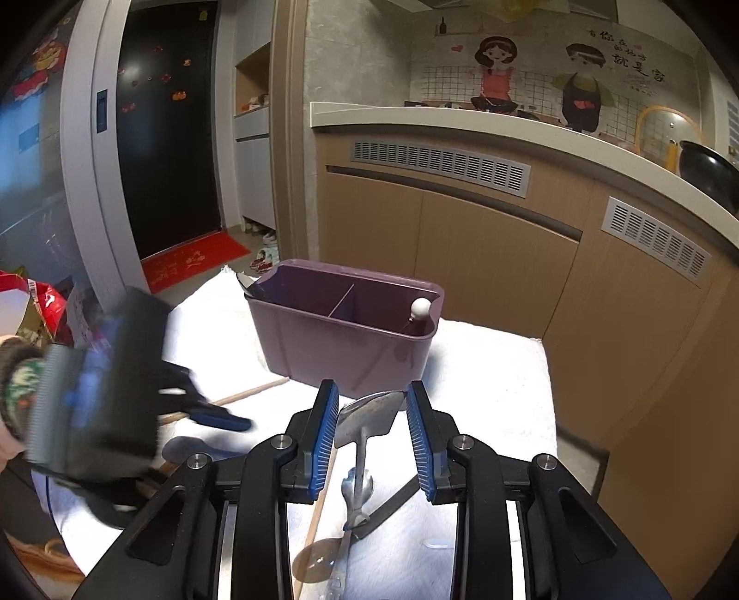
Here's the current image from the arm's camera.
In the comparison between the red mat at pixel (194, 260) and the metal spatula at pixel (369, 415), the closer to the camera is the metal spatula.
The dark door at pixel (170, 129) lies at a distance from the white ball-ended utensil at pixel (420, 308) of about 93.8 in.
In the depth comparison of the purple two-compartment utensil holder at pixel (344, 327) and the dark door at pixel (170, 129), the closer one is the purple two-compartment utensil holder.
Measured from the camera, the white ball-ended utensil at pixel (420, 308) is 10.6 in away.
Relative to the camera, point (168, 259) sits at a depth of 68.3 in.
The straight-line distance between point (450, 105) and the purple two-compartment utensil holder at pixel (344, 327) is 51.7 in.
